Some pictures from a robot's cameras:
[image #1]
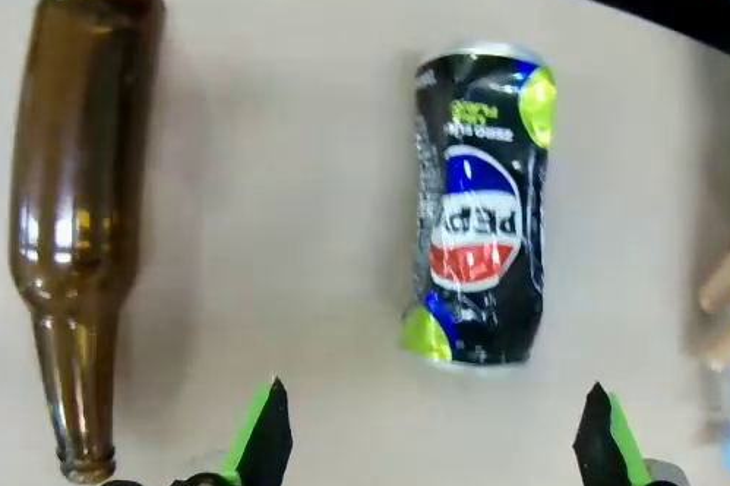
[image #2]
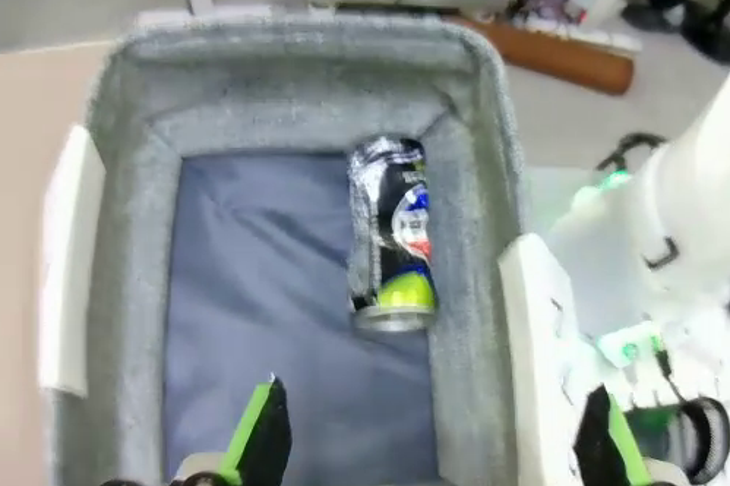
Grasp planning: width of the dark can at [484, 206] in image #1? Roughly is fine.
About 2in.

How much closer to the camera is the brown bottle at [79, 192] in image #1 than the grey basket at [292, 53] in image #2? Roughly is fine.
5in.

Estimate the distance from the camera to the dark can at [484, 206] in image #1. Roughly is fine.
About 7in.

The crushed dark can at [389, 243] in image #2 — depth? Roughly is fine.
About 12in.

